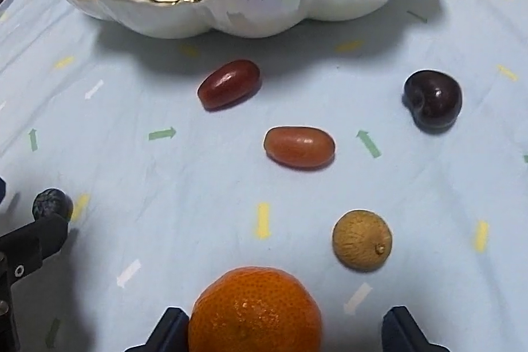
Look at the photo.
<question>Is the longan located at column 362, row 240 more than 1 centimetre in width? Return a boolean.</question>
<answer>True</answer>
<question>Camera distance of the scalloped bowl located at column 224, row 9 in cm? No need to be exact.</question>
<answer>That's 13 centimetres.</answer>
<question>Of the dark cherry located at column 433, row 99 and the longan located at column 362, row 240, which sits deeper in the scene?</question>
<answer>The dark cherry, it's more distant.</answer>
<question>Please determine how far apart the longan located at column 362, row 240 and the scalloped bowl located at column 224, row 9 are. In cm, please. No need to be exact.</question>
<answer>Around 11 centimetres, point to point.</answer>
